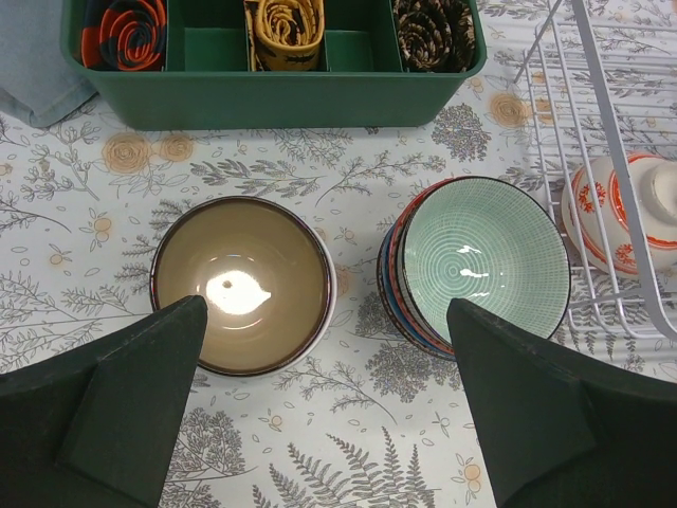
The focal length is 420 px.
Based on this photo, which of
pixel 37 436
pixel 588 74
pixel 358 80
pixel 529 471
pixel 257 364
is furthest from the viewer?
pixel 588 74

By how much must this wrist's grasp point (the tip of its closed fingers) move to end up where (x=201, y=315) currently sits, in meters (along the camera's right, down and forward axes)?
(-0.045, 0.003, -0.002)

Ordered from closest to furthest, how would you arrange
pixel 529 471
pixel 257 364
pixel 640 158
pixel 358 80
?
pixel 529 471
pixel 257 364
pixel 358 80
pixel 640 158

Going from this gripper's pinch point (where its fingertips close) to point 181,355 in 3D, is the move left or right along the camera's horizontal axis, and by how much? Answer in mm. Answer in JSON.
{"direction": "left", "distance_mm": 44}

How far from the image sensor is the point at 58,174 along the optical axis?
335 mm

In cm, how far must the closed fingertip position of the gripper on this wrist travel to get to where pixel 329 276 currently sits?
12.8

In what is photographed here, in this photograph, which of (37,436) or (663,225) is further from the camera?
(663,225)

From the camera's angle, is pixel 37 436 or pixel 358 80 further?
pixel 358 80

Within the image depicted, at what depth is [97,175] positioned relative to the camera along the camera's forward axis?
339mm

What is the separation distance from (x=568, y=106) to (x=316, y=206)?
28.7 cm

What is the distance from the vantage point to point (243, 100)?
31.7cm

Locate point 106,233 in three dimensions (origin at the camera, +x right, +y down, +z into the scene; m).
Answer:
(-0.178, -0.020, 0.328)

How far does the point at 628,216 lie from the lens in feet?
0.858

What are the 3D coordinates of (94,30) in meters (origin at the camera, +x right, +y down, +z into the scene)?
(-0.177, -0.171, 0.307)

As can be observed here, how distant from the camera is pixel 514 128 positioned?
404 millimetres

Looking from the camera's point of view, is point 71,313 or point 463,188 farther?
point 71,313

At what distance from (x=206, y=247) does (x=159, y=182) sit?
0.105 metres

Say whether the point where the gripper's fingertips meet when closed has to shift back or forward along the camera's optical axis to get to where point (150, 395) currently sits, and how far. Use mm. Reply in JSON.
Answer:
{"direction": "back", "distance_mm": 44}

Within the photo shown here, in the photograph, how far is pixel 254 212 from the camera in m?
0.273

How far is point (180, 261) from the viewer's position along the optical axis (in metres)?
0.259

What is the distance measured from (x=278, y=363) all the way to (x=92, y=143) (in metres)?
0.251

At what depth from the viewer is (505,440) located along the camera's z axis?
0.103m

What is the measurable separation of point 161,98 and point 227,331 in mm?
179

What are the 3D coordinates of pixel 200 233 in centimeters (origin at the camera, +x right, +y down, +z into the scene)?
(-8.3, -1.6, 26.5)

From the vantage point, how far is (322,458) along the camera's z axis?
1.003 feet

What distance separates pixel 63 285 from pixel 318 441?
227mm

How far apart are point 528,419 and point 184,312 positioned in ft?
0.327
